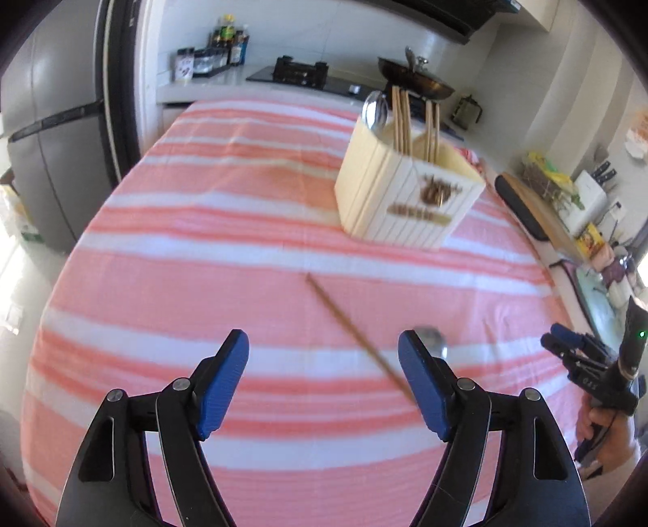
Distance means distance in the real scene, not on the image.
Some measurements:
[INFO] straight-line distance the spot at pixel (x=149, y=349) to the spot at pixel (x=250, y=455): 12 centimeters.
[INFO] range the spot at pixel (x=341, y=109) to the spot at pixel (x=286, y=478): 73 centimeters.
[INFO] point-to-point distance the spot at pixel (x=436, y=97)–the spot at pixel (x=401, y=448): 103 centimeters.
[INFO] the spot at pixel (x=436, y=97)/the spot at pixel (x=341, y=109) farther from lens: The spot at pixel (x=436, y=97).
